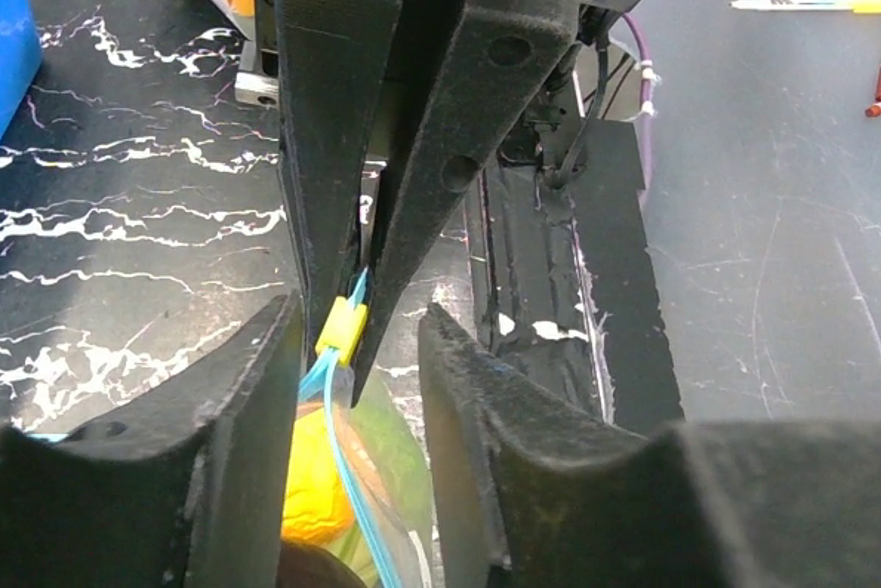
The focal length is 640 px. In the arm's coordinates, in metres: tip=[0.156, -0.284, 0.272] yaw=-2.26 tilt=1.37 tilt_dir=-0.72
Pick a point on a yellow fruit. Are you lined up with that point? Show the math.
Yellow fruit: pixel (319, 517)
Spot straight below the gripper: (353, 331)
Error right in the picture: about -0.002 m
Error up in the picture: about -0.034 m
Picture right, in the arm's axes = (cos(yaw), sin(yaw)) = (cos(-2.26), sin(-2.26)) = (-0.636, -0.772)
Picture up, in the arm's axes = (-sin(yaw), cos(yaw)) = (0.772, -0.636)
Move = error right * picture right + error up * picture up = -0.002 * (-0.636, -0.772) + (-0.034) * (0.772, -0.636) = (-0.025, 0.023) m
Goal = tip + move = (0.156, -0.284) + (-0.025, 0.023) = (0.131, -0.261) m
Distance to move = sqrt((-0.025)^2 + 0.023^2) = 0.034 m
Lined up (within 0.02 m)? 0.034 >= 0.02, so no
